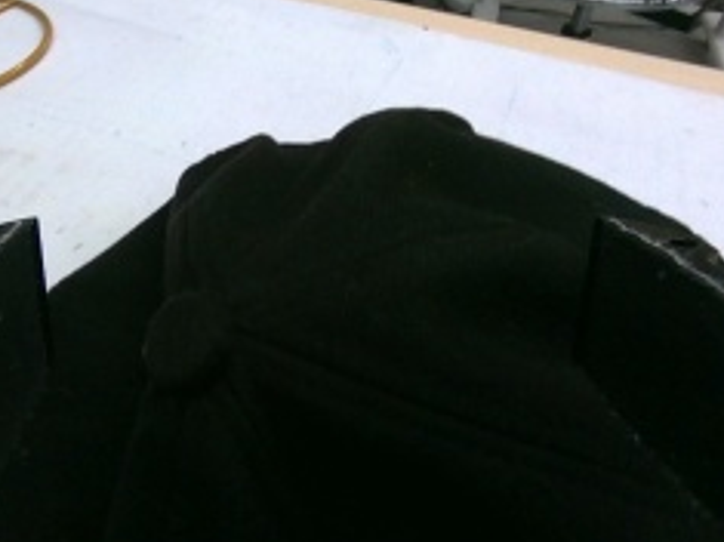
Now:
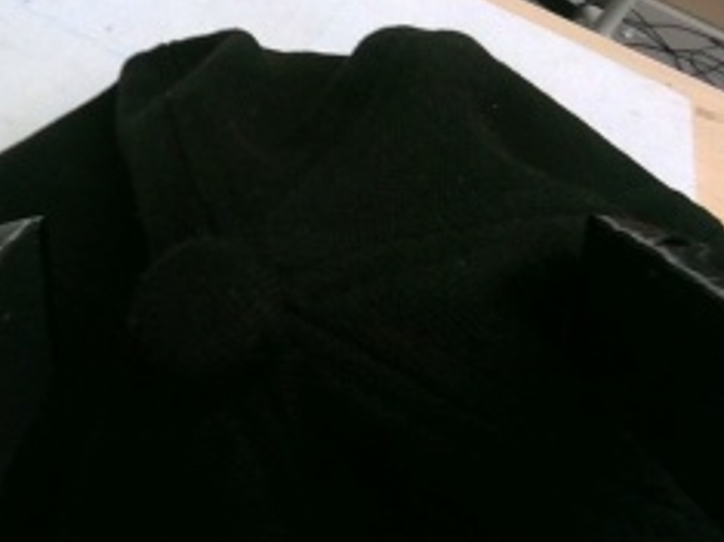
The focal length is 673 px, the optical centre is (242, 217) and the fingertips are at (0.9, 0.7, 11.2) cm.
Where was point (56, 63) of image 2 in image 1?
[143, 179]
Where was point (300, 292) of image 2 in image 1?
[244, 319]
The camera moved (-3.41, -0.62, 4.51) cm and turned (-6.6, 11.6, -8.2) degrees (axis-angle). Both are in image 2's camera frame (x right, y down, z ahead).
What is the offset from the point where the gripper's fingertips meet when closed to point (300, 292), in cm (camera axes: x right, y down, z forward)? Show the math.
Same point in image 1: (244, 319)
Lens distortion: small
With the camera's turn undone = (244, 319) rotated by (6.6, -11.6, 8.2) degrees = (98, 231)
Shift in x = 98 - 300 = -202 px
Pixels from centre = 98 - 242 = -144 px
Depth = (focal length * move right - pixels from centre * move ahead) / shift = (673 * (-3.41) - (-144) * 4.51) / (-202) = (-2294.93 - (-649.44)) / (-202) = -1645.49 / (-202) = 8.1 cm
Right of the camera = (x - centre x) * depth / focal length = (300 - 242) * 8.1 / 673 = 0.7 cm
Down from the camera = (y - centre y) * depth / focal length = (292 - 217) * 8.1 / 673 = 0.9 cm
From the fingertips = (right, down, depth) - fingertips = (0.7, 0.9, 8.1) - (0.9, 0.7, 11.2) = (-0.2, 0.2, -3.1) cm
Would the fingertips close on that exact spot? maybe
